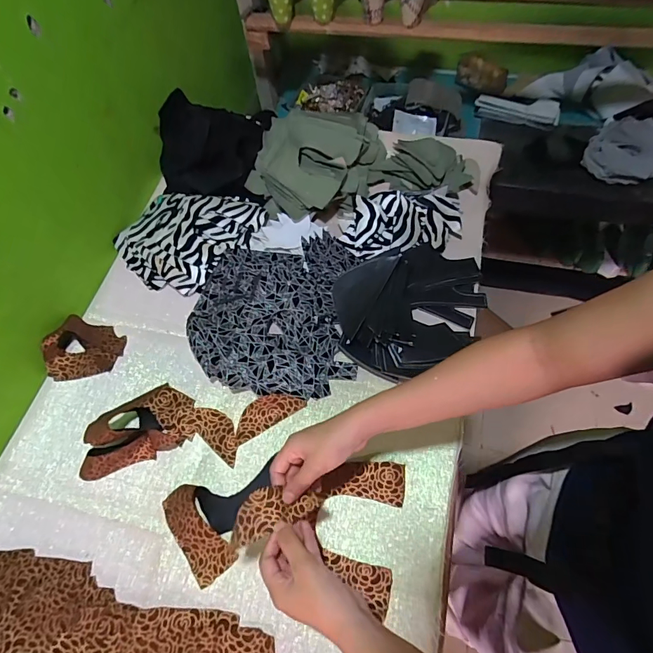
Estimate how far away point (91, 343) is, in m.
0.588
